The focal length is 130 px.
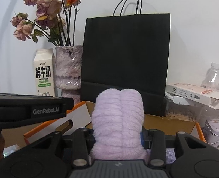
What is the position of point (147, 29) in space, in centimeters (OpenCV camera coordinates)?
(8.9, -14.3, 28.1)

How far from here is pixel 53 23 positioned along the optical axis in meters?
0.33

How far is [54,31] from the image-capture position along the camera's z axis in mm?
385

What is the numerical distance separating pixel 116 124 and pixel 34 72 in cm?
42.5

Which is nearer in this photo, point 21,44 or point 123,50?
point 123,50

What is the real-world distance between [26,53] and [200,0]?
3.007ft

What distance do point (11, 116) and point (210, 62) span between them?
466 millimetres

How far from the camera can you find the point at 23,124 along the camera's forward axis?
0.08m

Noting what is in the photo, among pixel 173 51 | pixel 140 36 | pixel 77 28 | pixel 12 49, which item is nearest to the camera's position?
pixel 140 36

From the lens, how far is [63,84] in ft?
1.36

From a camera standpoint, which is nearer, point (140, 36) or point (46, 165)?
point (46, 165)

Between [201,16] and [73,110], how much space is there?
1.579 feet

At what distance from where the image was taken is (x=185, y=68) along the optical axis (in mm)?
360

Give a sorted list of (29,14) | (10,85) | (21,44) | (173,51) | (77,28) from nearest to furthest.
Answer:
(173,51) < (77,28) < (29,14) < (21,44) < (10,85)

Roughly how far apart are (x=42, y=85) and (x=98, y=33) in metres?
0.26

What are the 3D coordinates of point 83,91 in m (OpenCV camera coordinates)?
(-0.081, 0.008, 0.407)

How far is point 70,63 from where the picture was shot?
397 millimetres

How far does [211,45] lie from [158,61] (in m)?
0.22

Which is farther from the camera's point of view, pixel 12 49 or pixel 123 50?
pixel 12 49

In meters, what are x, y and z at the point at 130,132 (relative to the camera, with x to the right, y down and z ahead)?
(0.015, 0.031, 0.089)

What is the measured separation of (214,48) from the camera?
0.30 metres

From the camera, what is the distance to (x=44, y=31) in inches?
16.48

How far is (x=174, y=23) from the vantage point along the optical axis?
0.34 m
